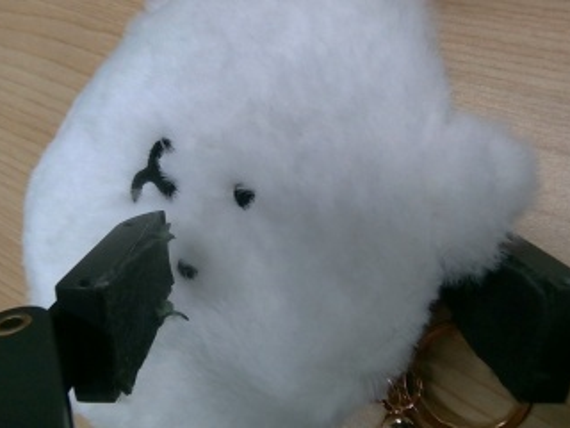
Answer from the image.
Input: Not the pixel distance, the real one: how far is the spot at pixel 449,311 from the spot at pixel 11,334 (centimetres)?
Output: 9.8 cm
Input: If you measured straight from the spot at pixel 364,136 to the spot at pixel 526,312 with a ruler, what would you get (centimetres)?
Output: 4.5 cm
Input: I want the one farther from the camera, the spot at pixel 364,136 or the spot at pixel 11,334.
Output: the spot at pixel 364,136
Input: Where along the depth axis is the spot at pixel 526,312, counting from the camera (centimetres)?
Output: 6.8 cm
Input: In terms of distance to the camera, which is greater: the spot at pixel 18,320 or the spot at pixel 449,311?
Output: the spot at pixel 449,311
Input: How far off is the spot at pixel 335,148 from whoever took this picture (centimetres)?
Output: 8.0 cm
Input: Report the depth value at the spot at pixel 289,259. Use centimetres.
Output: 9.2 cm
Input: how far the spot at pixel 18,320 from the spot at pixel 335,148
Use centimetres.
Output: 6.6 cm
